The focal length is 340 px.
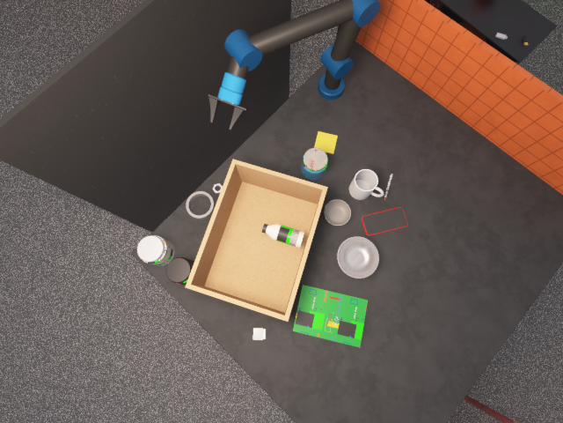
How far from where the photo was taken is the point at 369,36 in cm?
126.9

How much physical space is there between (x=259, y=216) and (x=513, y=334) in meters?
1.640

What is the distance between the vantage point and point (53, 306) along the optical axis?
1922 mm

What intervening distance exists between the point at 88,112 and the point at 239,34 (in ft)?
1.694

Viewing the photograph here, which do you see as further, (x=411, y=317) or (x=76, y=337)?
(x=76, y=337)

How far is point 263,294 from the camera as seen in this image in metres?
1.107

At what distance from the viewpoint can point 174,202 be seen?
1937mm

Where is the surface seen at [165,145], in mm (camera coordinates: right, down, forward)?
(-502, -284, 1484)

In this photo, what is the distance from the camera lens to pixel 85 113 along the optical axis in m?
1.036

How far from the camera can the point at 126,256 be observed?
198.4 centimetres

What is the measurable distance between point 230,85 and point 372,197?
59.4cm

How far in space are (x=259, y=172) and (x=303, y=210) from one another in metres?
0.226

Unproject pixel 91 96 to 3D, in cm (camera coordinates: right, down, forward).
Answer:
(-56.2, -33.9, 100.9)

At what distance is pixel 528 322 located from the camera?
1.876m

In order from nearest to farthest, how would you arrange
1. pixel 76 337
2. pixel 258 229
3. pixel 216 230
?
pixel 216 230, pixel 258 229, pixel 76 337

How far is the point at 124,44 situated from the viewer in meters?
0.975

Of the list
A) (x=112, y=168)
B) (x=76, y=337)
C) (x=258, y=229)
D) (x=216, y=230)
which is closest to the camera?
(x=216, y=230)

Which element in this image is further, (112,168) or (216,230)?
(112,168)

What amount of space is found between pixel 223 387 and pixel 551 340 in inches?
70.33

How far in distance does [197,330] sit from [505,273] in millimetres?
1489

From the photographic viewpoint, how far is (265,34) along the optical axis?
3.101ft

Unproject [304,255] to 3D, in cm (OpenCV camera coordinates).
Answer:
(6.6, 12.3, 97.0)

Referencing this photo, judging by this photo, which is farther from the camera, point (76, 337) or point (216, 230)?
point (76, 337)
